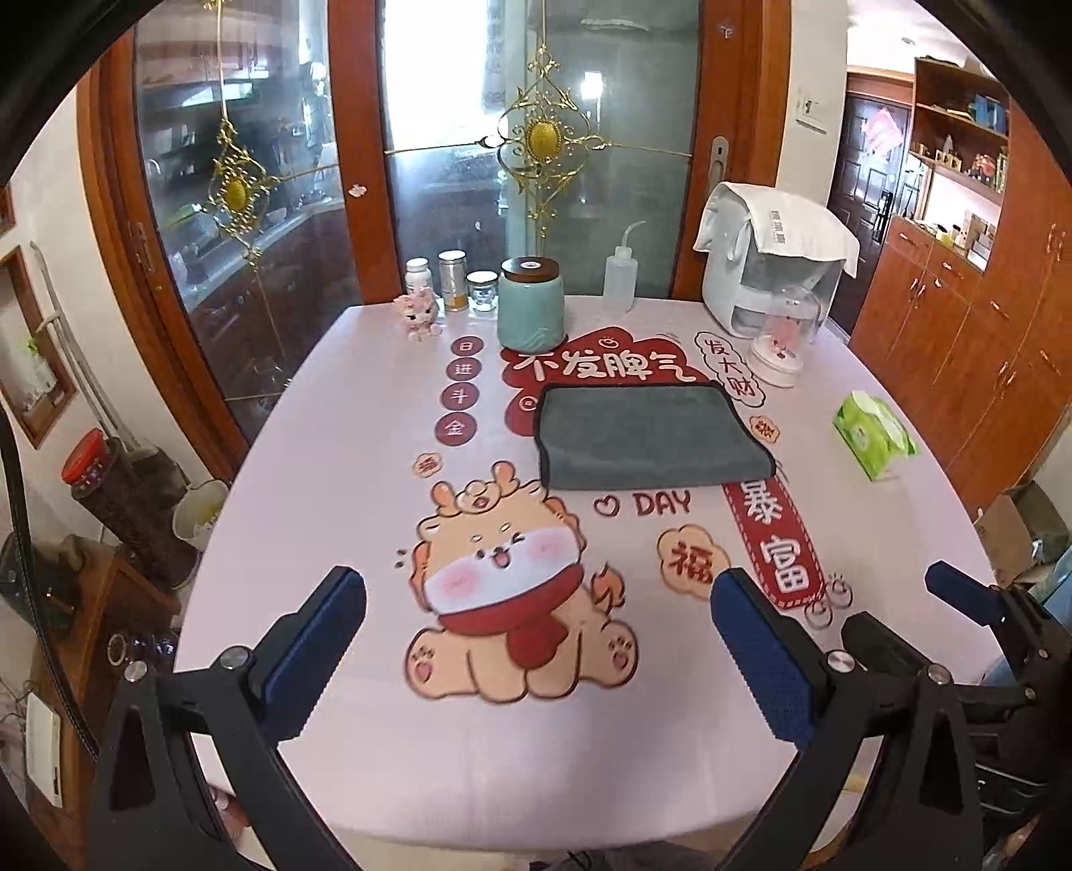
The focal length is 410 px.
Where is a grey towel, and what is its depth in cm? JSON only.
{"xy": [652, 436], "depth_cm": 50.3}
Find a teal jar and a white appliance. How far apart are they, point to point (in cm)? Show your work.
Teal jar: at (531, 311), depth ≈ 59.5 cm
White appliance: at (770, 268), depth ≈ 60.2 cm
Difference in the image plane ≈ 44.9 cm
Depth difference = 60.2 - 59.5 = 0.7 cm
Straight-line distance = √(difference in the image plane² + depth difference²) = √(44.9² + 0.7²) = 44.9 cm
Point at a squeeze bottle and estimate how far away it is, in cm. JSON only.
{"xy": [620, 271], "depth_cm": 70.7}
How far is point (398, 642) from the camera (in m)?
0.338
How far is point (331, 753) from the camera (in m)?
0.257
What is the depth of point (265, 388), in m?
1.029
